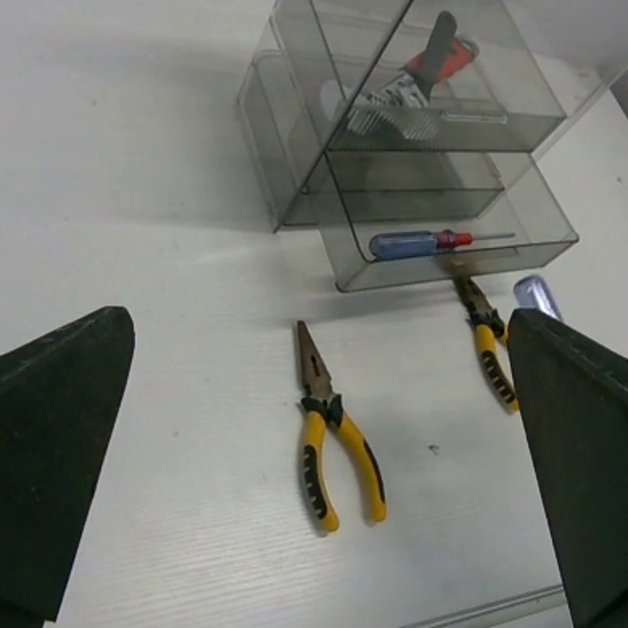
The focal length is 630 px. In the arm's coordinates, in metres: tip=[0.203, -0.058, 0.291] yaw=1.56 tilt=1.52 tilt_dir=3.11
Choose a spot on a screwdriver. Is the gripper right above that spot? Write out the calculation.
Screwdriver: pixel (395, 245)
Spot straight below the gripper: (130, 551)
Gap right in the image ≈ 0.159 m
Gap up in the image ≈ 0.234 m
Image right, in the arm's axes = (cos(yaw), sin(yaw)) = (cos(1.56), sin(1.56)) = (0.011, 1.000)
Image up, in the arm's axes = (-sin(yaw), cos(yaw)) = (-1.000, 0.011)
Move = gap right · image right + gap up · image up = 0.159 · (0.011, 1.000) + 0.234 · (-1.000, 0.011) = (-0.232, 0.162) m
Goal = tip + move = (0.203, -0.058) + (-0.232, 0.162) = (-0.029, 0.104) m
Distance to move = √((-0.232)² + 0.162²) = 0.283 m
Lined up (within 0.02 m)? 0.283 ≥ 0.02, so no
